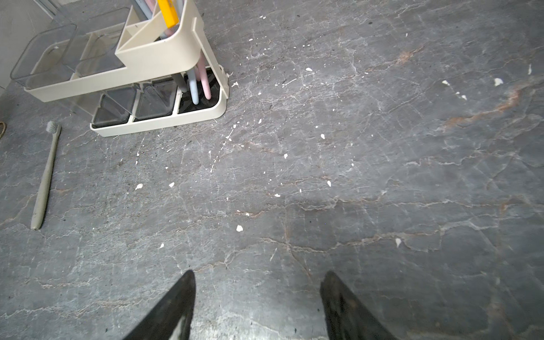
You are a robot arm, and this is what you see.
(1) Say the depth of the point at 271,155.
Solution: About 23.9cm.
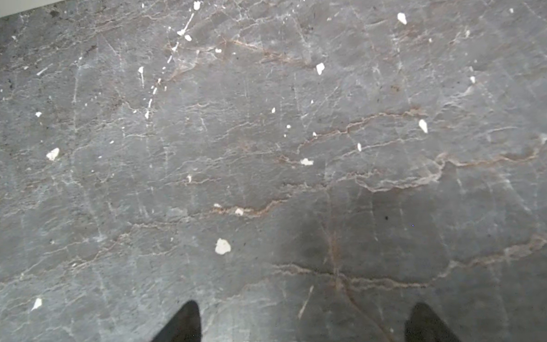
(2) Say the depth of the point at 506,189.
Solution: About 12.9cm.
